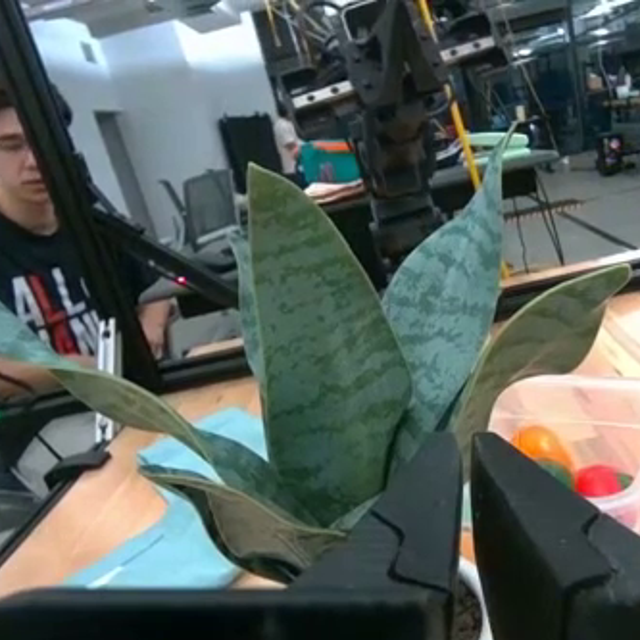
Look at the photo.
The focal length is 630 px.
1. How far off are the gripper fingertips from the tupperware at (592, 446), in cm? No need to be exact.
About 29 centimetres straight-line.
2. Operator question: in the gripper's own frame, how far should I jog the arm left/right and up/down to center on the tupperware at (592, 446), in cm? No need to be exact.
Move 10 centimetres right and 13 centimetres down.
